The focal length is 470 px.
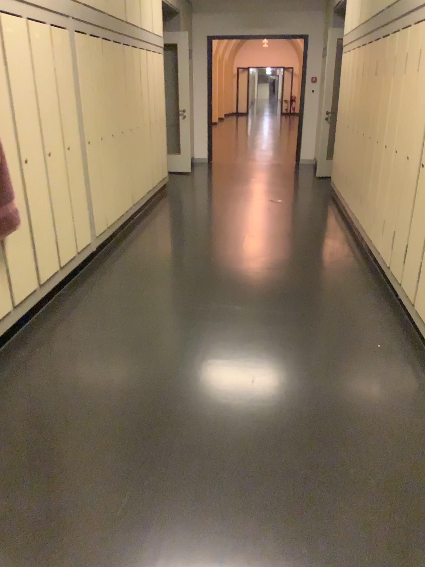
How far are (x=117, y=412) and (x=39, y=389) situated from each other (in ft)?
1.46

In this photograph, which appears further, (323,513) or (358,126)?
(358,126)

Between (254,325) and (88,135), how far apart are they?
2.11m

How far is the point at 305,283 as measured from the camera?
356cm

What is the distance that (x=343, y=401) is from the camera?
224 cm

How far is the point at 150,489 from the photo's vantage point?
1758 mm

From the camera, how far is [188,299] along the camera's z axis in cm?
332

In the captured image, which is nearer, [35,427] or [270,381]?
[35,427]

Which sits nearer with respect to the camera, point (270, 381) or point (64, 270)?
point (270, 381)

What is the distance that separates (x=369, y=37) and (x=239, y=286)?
2614 millimetres

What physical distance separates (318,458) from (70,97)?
9.62 feet

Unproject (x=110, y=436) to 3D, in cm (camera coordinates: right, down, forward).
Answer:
(-43, 68, 203)

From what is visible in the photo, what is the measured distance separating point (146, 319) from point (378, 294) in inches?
64.7

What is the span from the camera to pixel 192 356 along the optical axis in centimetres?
263

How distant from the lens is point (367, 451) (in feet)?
6.36

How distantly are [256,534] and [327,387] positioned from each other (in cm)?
92

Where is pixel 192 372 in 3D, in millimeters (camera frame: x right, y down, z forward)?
(-100, 499, 2490)

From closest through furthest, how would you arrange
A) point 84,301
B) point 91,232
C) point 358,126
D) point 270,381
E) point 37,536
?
point 37,536
point 270,381
point 84,301
point 91,232
point 358,126

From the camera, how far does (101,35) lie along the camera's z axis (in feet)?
13.0

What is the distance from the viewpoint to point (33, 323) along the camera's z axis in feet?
9.71

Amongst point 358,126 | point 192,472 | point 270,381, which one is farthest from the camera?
point 358,126

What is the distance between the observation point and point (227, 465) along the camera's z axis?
1.88m

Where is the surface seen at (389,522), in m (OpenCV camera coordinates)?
(0.61, 0.84, 1.62)
